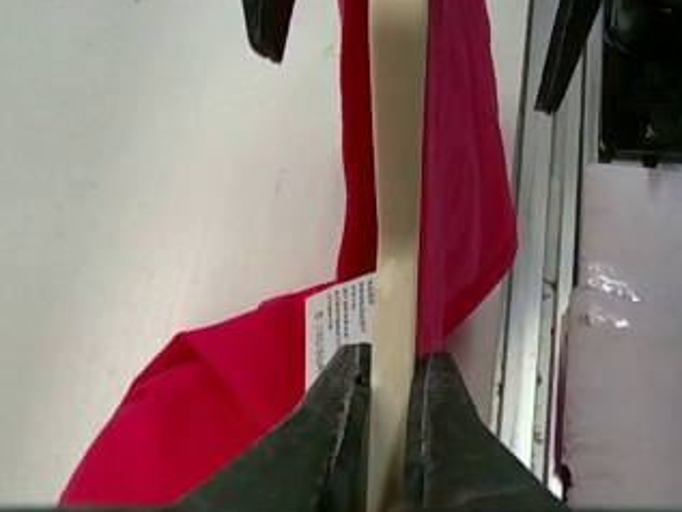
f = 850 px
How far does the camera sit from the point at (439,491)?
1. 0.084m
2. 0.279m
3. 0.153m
1
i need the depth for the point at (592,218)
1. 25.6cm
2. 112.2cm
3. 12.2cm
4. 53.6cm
4
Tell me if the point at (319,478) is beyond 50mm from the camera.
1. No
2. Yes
2
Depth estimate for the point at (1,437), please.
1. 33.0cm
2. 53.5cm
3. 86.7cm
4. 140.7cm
2
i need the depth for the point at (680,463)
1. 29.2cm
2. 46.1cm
2
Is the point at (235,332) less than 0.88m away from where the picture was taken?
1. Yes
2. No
1
